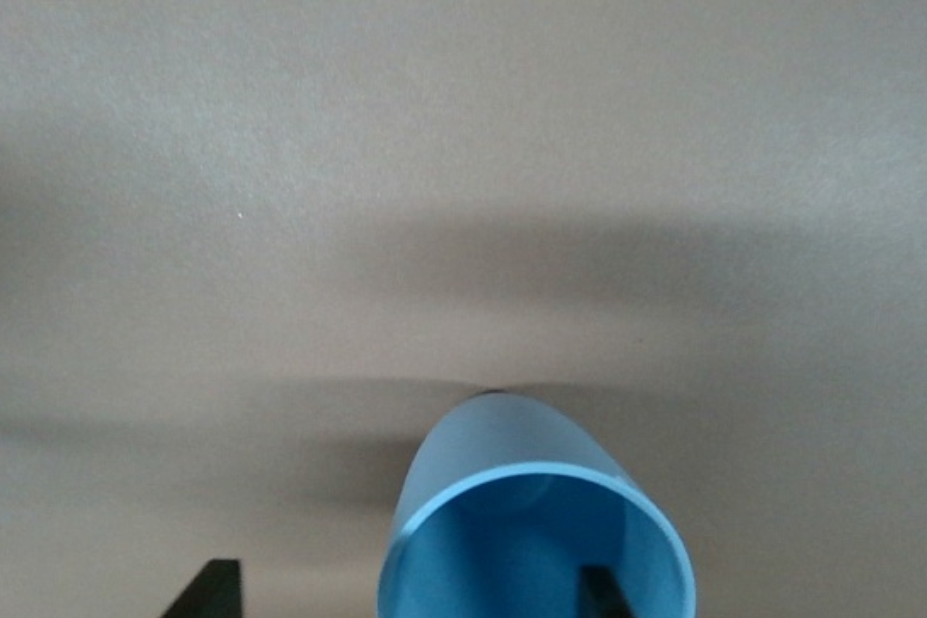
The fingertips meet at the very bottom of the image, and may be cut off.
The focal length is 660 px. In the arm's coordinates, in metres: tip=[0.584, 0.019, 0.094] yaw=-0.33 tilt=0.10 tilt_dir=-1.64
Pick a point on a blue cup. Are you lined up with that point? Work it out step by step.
Blue cup: at (497, 470)
Going straight down, the gripper lands at: (410, 593)
Gap right in the image ≈ 0.022 m
Gap up in the image ≈ 0.037 m
Image right, in the arm's axes = (cos(yaw), sin(yaw)) = (cos(-0.33), sin(-0.33)) = (0.946, -0.324)
Image up, in the arm's axes = (-sin(yaw), cos(yaw)) = (0.324, 0.946)
Move = gap right · image right + gap up · image up = 0.022 · (0.946, -0.324) + 0.037 · (0.324, 0.946) = (0.033, 0.028) m
Goal = tip + move = (0.584, 0.019) + (0.033, 0.028) = (0.617, 0.047) m
Length of the move = √(0.033² + 0.028²) = 0.043 m
Lined up (within 0.02 m)? 0.043 ≥ 0.02, so no
